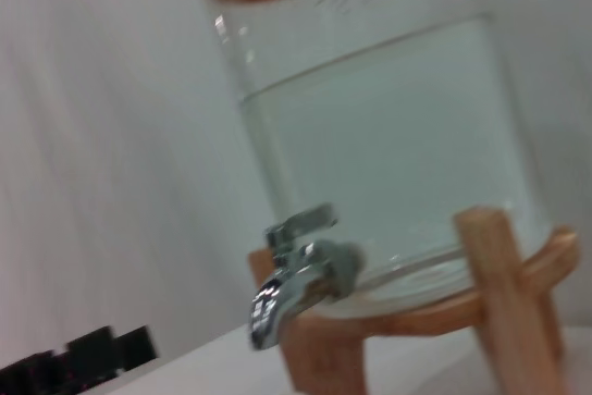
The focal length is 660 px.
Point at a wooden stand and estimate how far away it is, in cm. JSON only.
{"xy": [508, 308], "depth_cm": 29.2}
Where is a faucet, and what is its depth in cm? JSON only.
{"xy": [316, 273], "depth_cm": 32.8}
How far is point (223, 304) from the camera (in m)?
0.875
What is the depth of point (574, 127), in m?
0.460
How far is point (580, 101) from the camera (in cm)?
45.0
